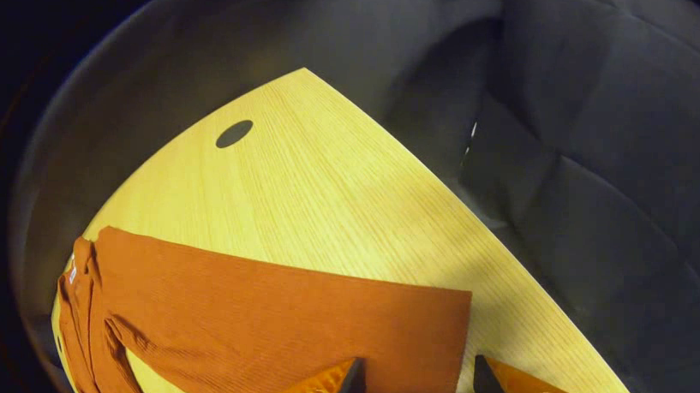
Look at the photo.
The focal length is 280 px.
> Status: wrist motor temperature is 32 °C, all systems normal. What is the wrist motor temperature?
32 °C
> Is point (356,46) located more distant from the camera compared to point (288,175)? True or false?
true
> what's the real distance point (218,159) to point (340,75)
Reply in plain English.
The segment joining point (218,159) and point (340,75) has a length of 11.9 in.
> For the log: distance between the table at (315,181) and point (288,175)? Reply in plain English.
Point (288,175) lies at a distance from the table at (315,181) of about 1.1 in.
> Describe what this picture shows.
An orange-brown garment lies on a light wooden table with dark material around it, and gripper fingers show at the bottom edge.
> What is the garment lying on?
A wooden table
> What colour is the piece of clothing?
It is orange-brown.
